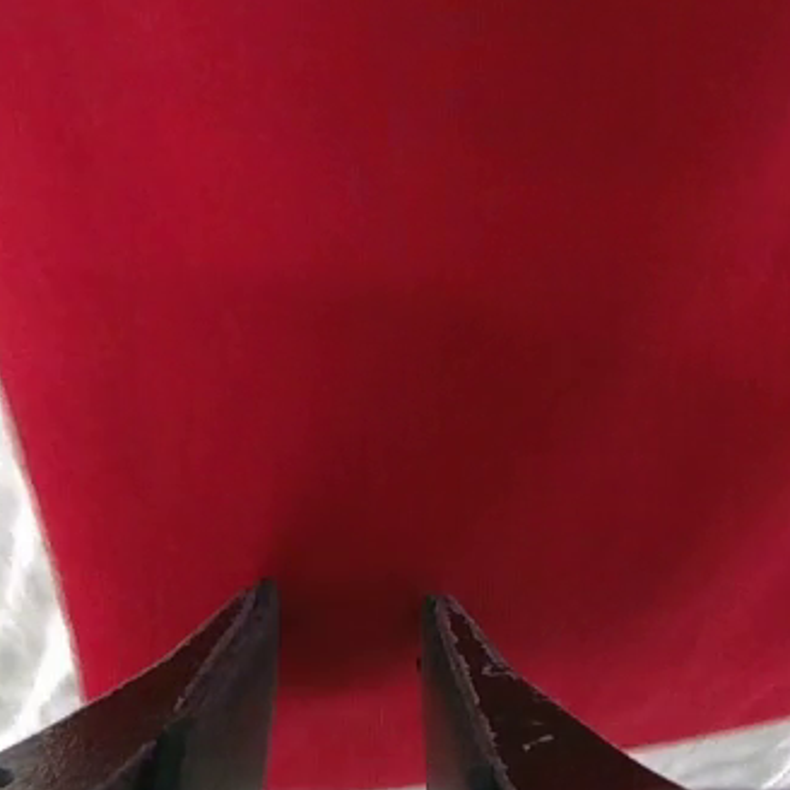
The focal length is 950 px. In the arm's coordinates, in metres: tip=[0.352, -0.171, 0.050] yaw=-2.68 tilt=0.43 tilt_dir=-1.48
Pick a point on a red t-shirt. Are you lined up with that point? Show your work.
Red t-shirt: at (658, 287)
Where the gripper would land: (326, 509)
Error right in the picture ≈ 0.059 m
Error up in the picture ≈ 0.042 m
Picture right, in the arm's axes = (cos(yaw), sin(yaw)) = (cos(-2.68), sin(-2.68)) = (-0.895, -0.445)
Picture up, in the arm's axes = (-sin(yaw), cos(yaw)) = (0.445, -0.895)
Move = error right · picture right + error up · picture up = 0.059 · (-0.895, -0.445) + 0.042 · (0.445, -0.895) = (-0.034, -0.064) m
Target = tip + move = (0.352, -0.171) + (-0.034, -0.064) = (0.318, -0.235) m
Distance to move = √((-0.034)² + (-0.064)²) = 0.072 m
Lined up (within 0.02 m)? 0.072 ≥ 0.02, so no
